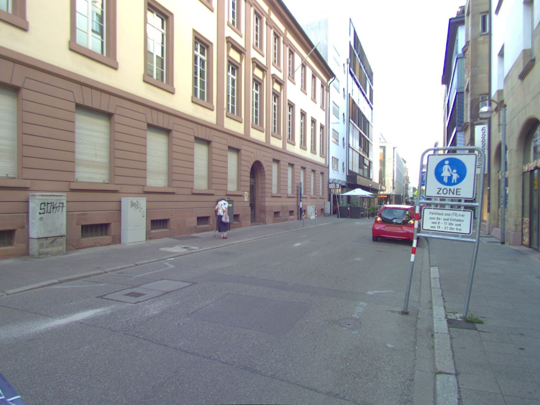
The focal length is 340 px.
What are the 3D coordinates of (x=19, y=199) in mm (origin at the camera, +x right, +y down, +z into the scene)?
(-6007, -75, 7798)

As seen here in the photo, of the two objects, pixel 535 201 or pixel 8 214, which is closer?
pixel 8 214

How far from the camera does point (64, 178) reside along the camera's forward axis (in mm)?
8798

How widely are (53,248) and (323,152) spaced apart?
27.3m

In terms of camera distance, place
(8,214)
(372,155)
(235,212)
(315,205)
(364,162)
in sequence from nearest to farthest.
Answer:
(8,214)
(235,212)
(315,205)
(364,162)
(372,155)

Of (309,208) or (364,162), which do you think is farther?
(364,162)

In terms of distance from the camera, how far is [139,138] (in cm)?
1124

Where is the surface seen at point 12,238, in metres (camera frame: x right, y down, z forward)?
(-6.13, 0.84, 7.76)

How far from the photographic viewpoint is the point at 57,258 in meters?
8.08

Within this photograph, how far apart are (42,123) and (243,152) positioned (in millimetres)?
10646

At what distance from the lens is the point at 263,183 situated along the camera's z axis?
20568mm

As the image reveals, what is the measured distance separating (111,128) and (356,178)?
34.4 m

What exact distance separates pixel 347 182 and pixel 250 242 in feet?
101

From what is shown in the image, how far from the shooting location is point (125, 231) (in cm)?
1037

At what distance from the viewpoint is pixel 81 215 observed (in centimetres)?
926

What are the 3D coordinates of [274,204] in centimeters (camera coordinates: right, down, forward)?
(29, 8, 2177)

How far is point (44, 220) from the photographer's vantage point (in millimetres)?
7972

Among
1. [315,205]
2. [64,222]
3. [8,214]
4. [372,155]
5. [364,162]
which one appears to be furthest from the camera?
[372,155]

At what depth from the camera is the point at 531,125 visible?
10.2 meters

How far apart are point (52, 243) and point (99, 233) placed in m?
1.84

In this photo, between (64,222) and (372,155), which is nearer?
(64,222)

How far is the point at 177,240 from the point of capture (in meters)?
12.2

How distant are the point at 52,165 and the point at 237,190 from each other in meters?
10.1
